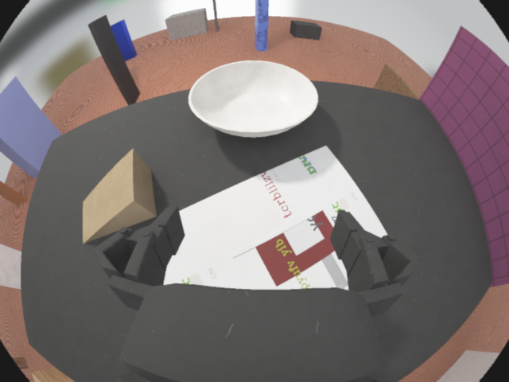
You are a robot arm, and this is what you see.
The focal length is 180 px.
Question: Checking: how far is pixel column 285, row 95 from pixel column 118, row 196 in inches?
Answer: 11

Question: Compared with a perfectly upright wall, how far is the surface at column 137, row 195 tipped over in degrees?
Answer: 1

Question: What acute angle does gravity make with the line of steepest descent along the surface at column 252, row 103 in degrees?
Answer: 90

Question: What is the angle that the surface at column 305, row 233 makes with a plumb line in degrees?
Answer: 90

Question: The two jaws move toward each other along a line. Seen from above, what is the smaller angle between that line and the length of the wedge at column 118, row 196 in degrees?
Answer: 23

